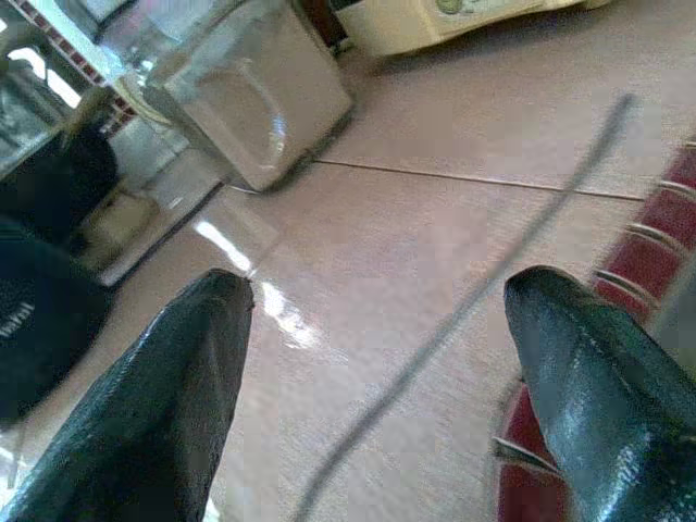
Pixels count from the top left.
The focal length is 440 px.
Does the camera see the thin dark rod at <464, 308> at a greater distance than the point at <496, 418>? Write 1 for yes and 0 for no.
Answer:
1
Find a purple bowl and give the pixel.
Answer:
Not found.
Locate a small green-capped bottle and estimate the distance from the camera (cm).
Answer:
Small green-capped bottle not visible.
